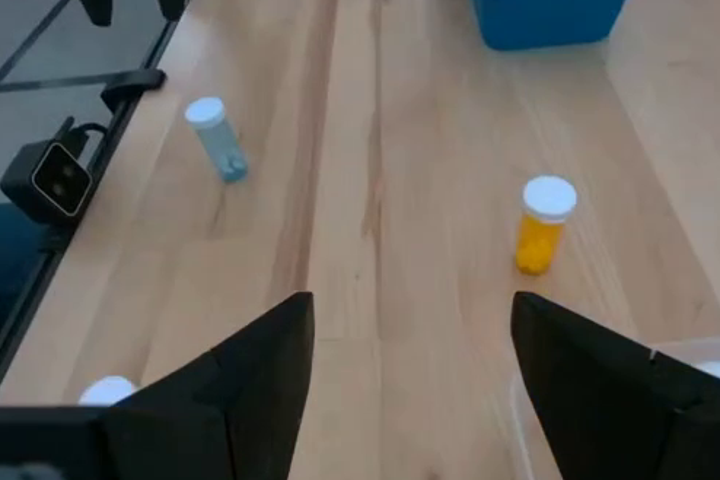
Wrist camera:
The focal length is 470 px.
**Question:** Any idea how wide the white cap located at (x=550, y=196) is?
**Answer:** 2.6 cm

